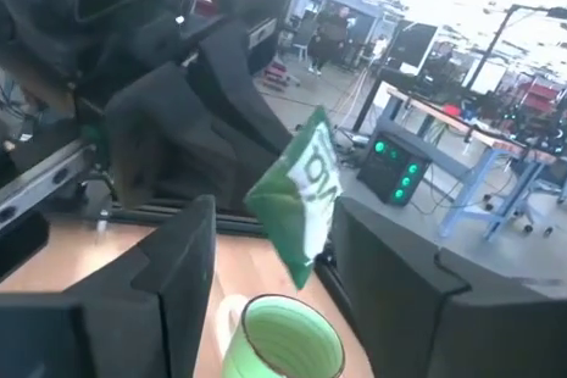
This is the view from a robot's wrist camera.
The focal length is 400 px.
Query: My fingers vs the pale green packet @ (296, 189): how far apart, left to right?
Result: Right by 0.7 cm
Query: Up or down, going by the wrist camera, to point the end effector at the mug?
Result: Down
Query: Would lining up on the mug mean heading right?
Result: Yes
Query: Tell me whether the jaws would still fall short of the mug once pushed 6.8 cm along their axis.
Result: Yes
